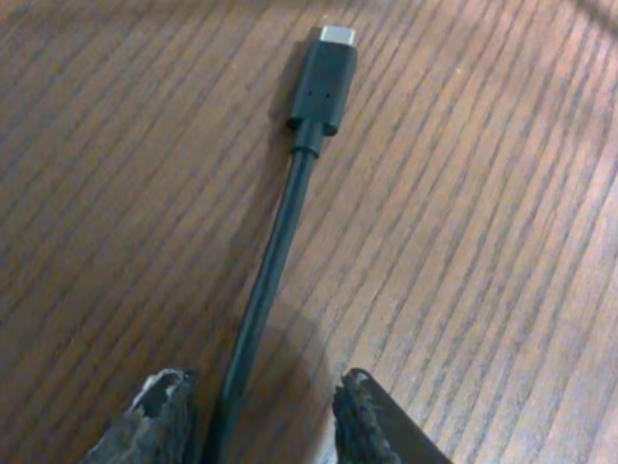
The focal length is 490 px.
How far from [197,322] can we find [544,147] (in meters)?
0.10

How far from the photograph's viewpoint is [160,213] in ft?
0.35

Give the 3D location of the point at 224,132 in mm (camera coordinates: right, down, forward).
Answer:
(-20, -24, 115)

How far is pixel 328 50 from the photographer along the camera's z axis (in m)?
0.12

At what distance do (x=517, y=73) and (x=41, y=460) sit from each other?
0.496ft

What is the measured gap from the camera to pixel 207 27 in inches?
4.72

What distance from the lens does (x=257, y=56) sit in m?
0.12

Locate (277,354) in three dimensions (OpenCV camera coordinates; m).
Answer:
(-0.007, 0.027, 0.106)

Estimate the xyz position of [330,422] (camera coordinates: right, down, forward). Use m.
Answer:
(0.004, 0.041, 0.106)

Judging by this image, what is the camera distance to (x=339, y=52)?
0.12 meters

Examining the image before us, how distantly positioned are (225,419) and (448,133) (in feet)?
0.29

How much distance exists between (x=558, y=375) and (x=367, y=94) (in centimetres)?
8.4

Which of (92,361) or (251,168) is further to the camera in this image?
(251,168)

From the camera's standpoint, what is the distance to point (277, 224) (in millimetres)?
108

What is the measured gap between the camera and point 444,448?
0.11 meters

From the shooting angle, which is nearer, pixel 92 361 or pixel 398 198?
pixel 92 361

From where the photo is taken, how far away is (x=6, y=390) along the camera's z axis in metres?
0.09

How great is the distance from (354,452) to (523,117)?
0.10 m

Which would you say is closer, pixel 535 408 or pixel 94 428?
pixel 94 428

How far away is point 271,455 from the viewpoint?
0.330 ft

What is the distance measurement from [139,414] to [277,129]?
0.07 m
